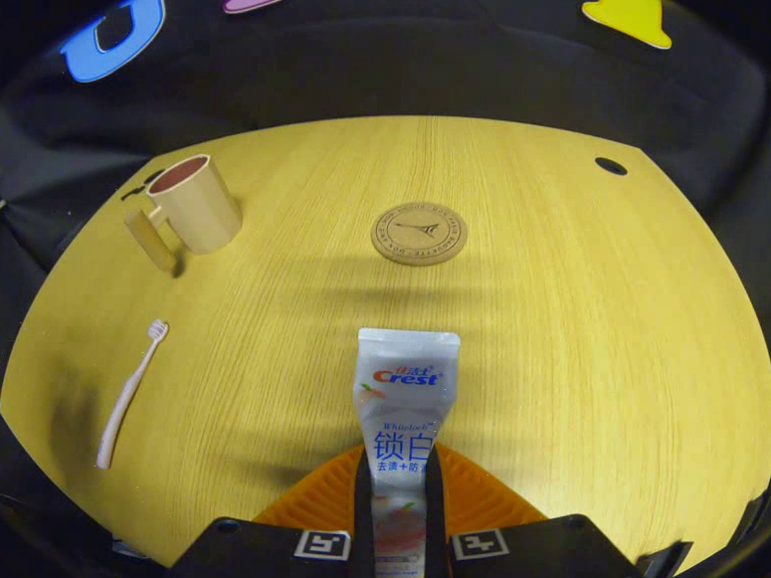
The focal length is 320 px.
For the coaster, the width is 0.094 metres.
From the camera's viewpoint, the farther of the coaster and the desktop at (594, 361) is the coaster.
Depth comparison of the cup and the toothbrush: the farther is the cup.
